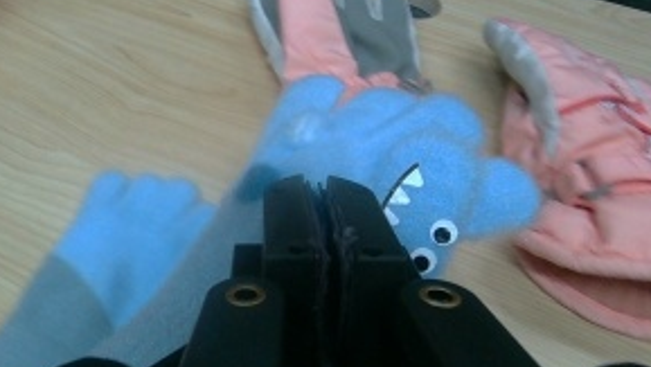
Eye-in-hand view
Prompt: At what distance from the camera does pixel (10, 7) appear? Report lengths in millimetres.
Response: 344 mm

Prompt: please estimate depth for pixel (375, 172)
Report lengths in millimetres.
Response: 106 mm

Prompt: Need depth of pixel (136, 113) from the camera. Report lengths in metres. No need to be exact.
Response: 0.29 m

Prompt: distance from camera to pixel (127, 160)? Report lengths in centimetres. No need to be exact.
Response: 27 cm

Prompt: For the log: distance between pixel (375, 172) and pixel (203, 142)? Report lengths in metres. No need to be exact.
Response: 0.20 m

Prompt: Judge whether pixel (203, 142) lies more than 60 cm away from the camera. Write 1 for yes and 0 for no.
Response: 0

